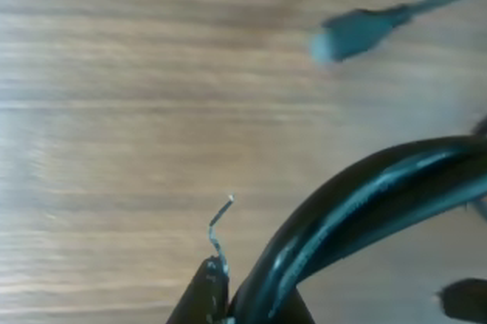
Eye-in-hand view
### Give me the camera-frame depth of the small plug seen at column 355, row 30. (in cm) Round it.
30cm

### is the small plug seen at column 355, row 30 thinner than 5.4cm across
yep

